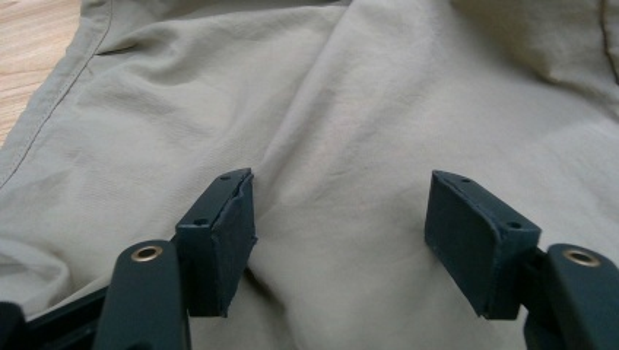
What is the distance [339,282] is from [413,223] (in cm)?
3.3

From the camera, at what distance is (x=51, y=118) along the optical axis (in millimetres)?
137

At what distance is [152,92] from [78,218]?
60 millimetres

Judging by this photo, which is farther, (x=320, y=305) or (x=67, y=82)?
(x=67, y=82)

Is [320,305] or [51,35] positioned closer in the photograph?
[320,305]

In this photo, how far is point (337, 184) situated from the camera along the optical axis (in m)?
0.120

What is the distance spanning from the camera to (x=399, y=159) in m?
0.112

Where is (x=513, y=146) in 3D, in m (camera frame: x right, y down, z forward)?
(0.084, -0.011, 0.129)

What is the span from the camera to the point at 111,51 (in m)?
0.156

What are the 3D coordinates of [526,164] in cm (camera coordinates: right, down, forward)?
(8.7, -0.4, 12.5)

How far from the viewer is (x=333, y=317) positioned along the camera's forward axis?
0.104 metres

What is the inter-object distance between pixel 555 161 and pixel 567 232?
0.121 ft

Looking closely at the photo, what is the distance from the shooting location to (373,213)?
11.2 cm

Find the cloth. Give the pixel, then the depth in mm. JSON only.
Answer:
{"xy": [351, 110], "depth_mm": 133}

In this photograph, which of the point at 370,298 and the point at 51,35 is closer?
the point at 370,298

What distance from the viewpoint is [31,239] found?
115mm

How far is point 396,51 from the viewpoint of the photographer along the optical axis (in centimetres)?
14.5

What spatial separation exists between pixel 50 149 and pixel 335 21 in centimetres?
13.9
